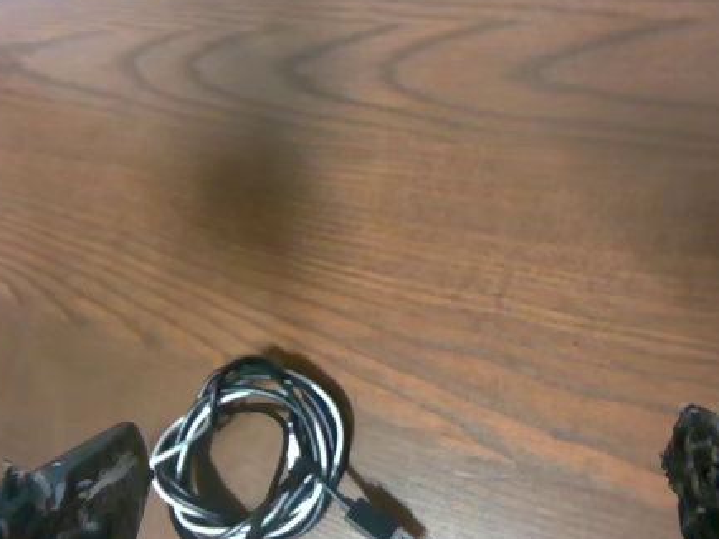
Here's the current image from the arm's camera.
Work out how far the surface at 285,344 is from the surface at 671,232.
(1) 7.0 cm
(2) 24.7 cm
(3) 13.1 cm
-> 2
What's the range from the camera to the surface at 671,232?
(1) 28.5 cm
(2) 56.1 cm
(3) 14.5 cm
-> 1
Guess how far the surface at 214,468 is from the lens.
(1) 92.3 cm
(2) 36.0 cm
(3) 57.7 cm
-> 2
